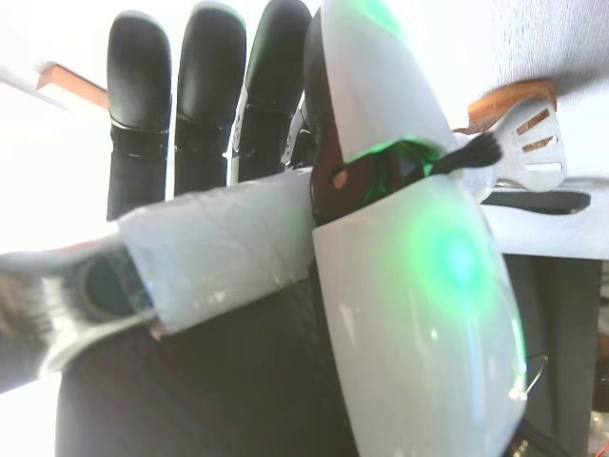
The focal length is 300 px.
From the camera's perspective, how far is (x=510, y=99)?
6.49 inches

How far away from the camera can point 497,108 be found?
0.171 metres

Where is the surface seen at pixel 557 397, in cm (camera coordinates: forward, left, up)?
(85.0, -73.8, -47.4)

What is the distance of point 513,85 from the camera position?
0.531 ft

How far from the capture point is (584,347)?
879 mm

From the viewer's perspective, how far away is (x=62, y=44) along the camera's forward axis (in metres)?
0.173

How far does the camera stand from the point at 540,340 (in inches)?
34.51

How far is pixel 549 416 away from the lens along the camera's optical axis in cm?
83.9

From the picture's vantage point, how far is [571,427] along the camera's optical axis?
32.92 inches

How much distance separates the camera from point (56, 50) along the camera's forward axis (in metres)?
0.178
